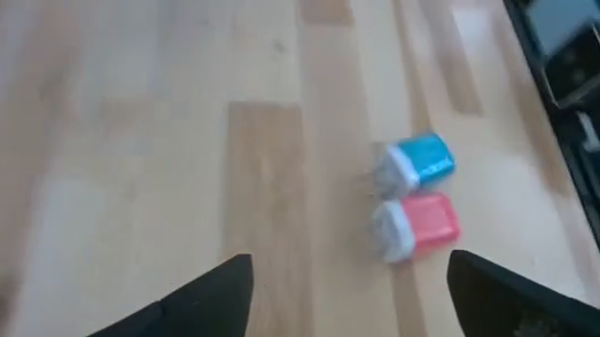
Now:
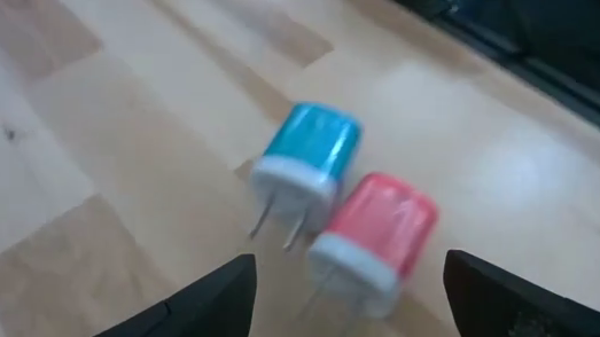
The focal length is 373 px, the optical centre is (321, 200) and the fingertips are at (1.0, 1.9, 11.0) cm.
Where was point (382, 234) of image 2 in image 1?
[423, 224]
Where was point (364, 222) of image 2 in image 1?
[418, 212]
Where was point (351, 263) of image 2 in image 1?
[398, 223]
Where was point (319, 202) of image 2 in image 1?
[404, 186]
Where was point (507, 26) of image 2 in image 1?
out of view
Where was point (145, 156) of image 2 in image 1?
[334, 102]
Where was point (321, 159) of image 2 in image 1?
[420, 168]
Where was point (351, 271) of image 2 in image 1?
[395, 228]
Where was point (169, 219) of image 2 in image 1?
[325, 142]
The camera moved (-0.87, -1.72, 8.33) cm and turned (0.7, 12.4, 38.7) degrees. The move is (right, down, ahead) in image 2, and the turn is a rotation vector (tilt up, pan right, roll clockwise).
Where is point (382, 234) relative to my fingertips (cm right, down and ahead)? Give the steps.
Same point in image 1: (423, 224)
Lens distortion: small
Corrected for the turn = (423, 224) rotated by (-0.7, -12.4, -38.7) degrees = (340, 186)
Shift in y = 186 − 234 = -48 px
Pixels from centre = 186 − 200 = -14 px
Depth = (focal length × move down − pixels from centre × move ahead) / shift = (373 × (-1.72) − (-14) × 8.33) / (-48) = (-641.56 − (-116.62)) / (-48) = -524.94 / (-48) = 10.9 cm
Right of the camera = (x − centre x) × depth / focal length = (382 − 321) × 10.9 / 373 = 1.8 cm
Down from the camera = (y − centre y) × depth / focal length = (234 − 200) × 10.9 / 373 = 1.0 cm
From the fingertips = (right, down, depth) − fingertips = (1.8, 1.0, 10.9) − (1.0, 1.9, 11.0) = (0.8, -0.9, -0.1) cm
If I closed now, would that point be between the fingertips? yes
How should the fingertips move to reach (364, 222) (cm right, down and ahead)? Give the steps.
Same point in image 1: (418, 212)
Lens distortion: small
Corrected for the turn = (418, 212) rotated by (-0.7, -12.4, -38.7) degrees = (329, 180)
Shift in y = 180 − 222 = -42 px
Pixels from centre = 180 − 200 = -20 px
Depth = (focal length × move down − pixels from centre × move ahead) / shift = (373 × (-1.72) − (-20) × 8.33) / (-42) = (-641.56 − (-166.6)) / (-42) = -474.96 / (-42) = 11.3 cm
Right of the camera = (x − centre x) × depth / focal length = (364 − 321) × 11.3 / 373 = 1.3 cm
Down from the camera = (y − centre y) × depth / focal length = (222 − 200) × 11.3 / 373 = 0.7 cm
From the fingertips = (right, down, depth) − fingertips = (1.3, 0.7, 11.3) − (1.0, 1.9, 11.0) = (0.3, -1.2, 0.3) cm
If I closed now, would that point be between the fingertips? maybe
